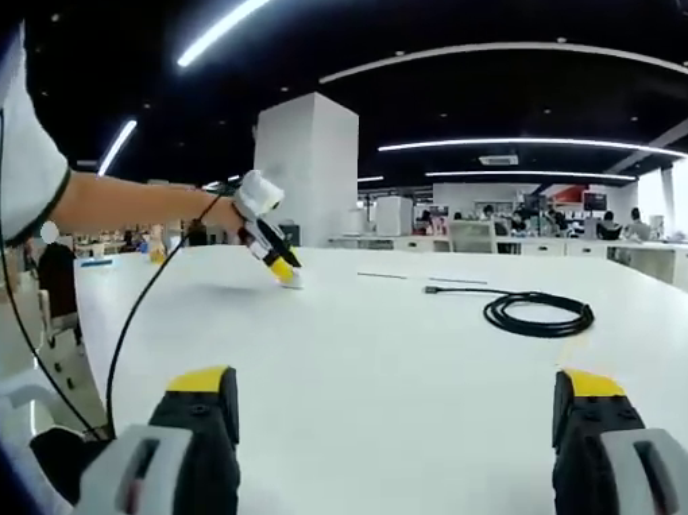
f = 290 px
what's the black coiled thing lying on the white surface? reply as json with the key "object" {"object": "cable"}
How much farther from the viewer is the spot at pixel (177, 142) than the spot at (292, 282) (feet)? 12.7ft
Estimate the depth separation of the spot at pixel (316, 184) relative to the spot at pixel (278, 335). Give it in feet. 9.9ft
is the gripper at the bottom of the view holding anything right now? no, nothing
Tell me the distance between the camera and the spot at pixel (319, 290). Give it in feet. 1.7ft
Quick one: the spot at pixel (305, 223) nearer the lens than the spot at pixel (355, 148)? yes
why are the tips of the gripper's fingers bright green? they aren't green, the tips are yellow and black.
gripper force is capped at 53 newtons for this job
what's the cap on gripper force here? the gripper force is capped at 53 newtons.
